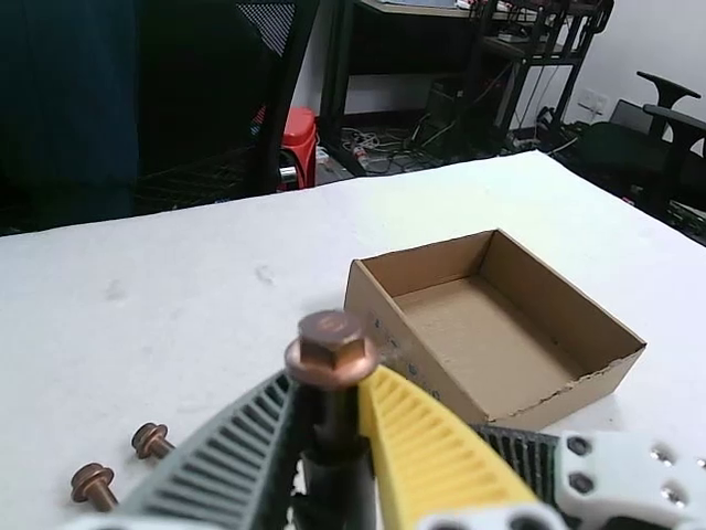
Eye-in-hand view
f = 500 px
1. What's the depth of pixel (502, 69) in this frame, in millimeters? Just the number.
2259
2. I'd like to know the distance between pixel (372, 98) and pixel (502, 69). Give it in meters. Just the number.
0.661
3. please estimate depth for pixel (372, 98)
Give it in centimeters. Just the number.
258.3
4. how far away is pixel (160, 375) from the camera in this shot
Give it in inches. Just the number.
13.2
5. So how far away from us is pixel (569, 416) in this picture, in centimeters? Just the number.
37.7
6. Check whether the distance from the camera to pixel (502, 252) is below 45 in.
Yes
